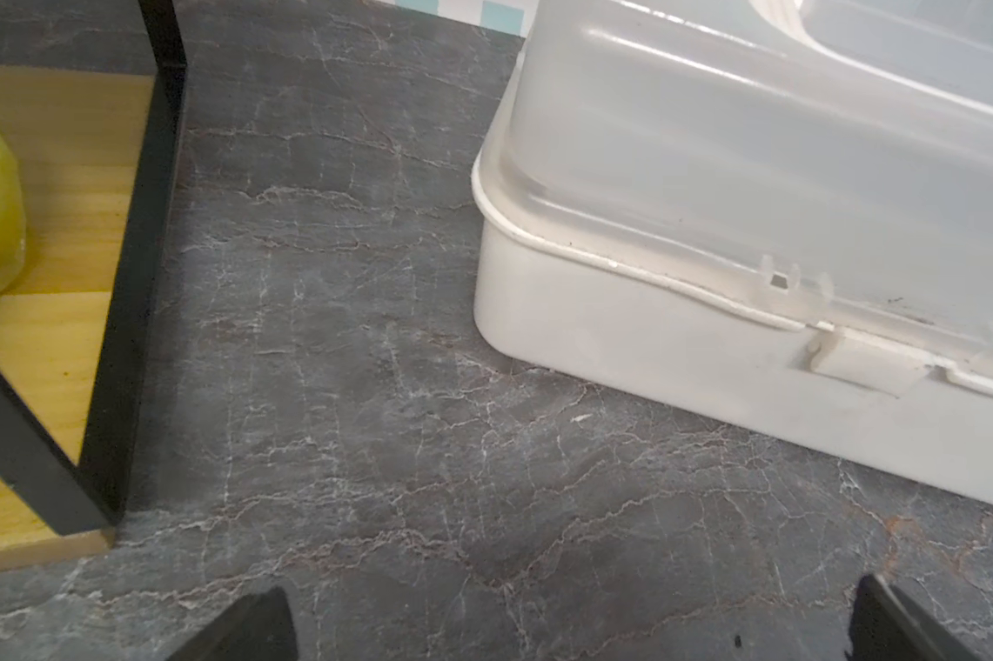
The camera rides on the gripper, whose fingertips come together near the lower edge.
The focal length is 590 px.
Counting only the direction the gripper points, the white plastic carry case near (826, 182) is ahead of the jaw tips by 9.0 cm.
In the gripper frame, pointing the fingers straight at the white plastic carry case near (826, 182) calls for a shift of 6.8 cm right and 4.6 cm up.
